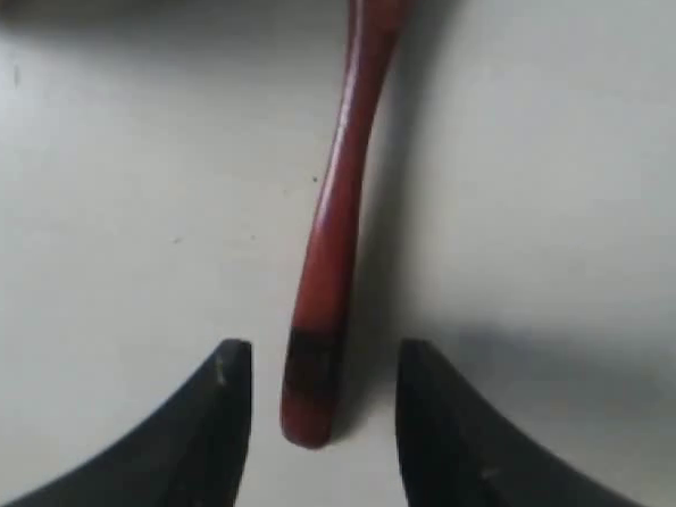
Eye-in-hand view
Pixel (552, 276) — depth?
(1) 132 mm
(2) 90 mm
1
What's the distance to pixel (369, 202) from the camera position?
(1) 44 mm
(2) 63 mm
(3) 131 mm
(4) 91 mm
3
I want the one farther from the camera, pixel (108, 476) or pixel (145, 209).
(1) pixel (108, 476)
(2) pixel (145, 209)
2
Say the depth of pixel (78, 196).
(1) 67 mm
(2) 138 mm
2
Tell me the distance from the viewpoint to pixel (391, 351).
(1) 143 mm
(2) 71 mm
1
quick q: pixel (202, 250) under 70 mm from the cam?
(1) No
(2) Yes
1
